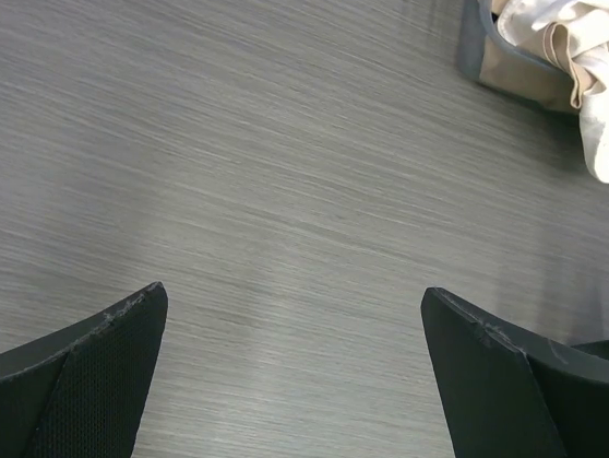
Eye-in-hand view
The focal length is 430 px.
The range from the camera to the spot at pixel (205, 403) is 33.9 cm.
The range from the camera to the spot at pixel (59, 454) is 8.1 cm.
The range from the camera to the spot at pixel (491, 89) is 48.9 cm.
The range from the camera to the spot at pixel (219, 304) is 35.8 cm.
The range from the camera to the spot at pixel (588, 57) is 40.1 cm.
